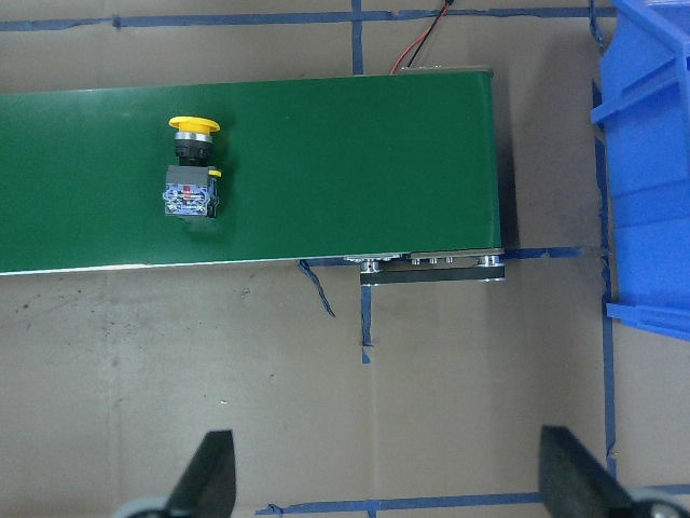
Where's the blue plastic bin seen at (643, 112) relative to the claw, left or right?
right
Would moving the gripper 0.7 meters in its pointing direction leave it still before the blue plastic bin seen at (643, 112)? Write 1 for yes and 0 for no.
0
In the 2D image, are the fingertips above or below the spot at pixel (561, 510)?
above
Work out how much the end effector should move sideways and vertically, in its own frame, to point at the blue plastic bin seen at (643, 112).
0.238 meters right, 0.151 meters up
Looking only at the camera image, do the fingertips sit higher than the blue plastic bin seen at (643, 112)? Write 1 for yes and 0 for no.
0
